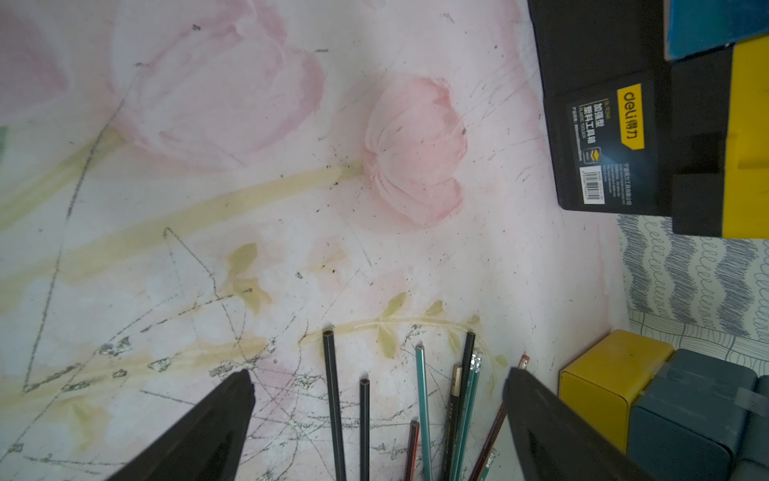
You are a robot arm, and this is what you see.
measured fingertip distance to the teal pencil near 420,348 (millimetres):
145
